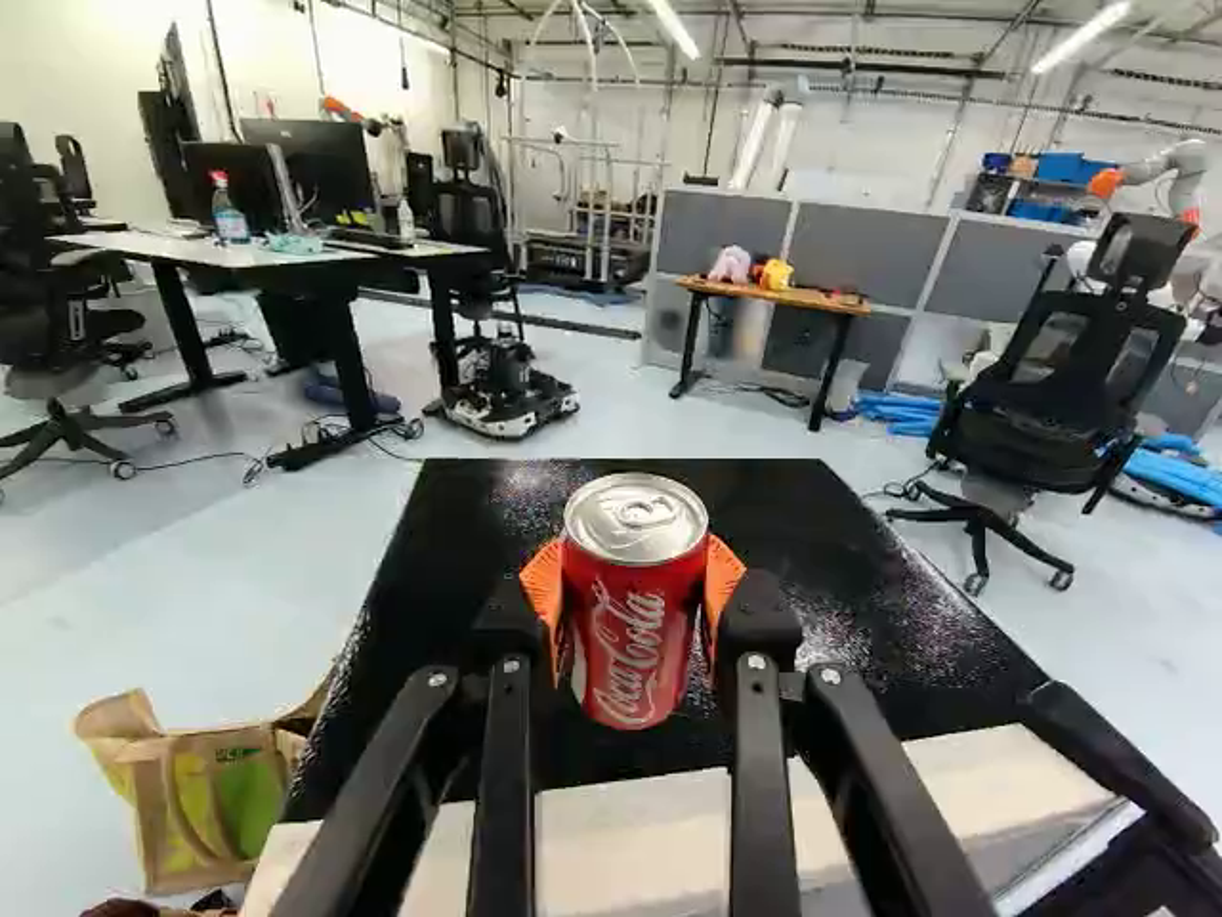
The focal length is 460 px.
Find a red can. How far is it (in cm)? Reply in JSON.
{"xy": [638, 640], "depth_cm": 17.3}
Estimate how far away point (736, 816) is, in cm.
9.0
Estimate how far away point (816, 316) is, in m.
2.905
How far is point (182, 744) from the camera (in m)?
0.703
